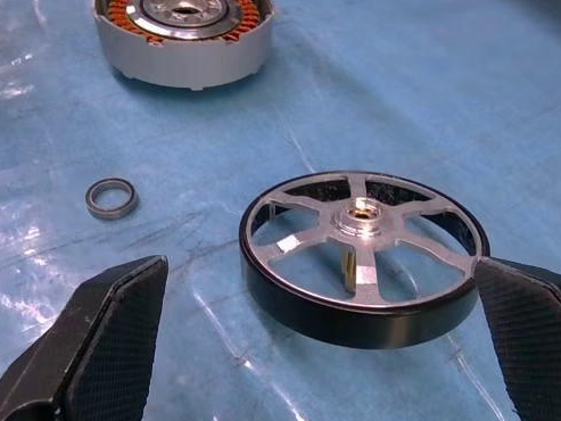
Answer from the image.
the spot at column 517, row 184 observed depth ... 22.1cm
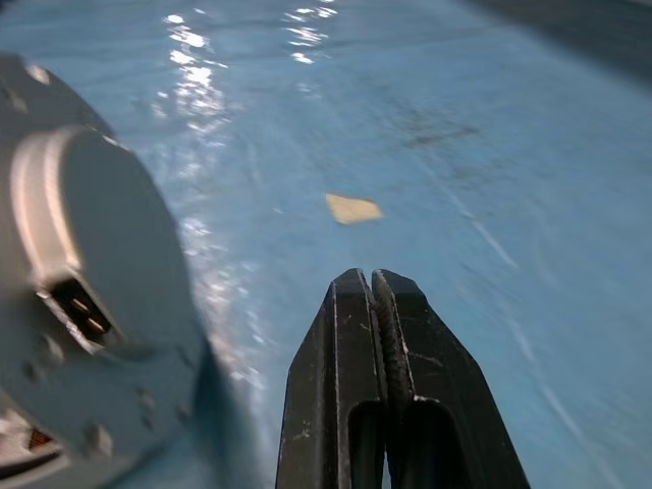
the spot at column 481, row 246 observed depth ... 20.8cm
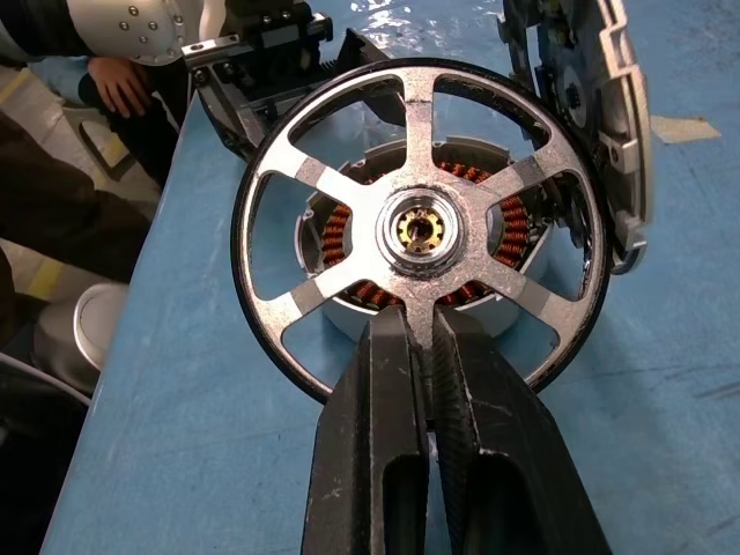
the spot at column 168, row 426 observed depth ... 17.0cm
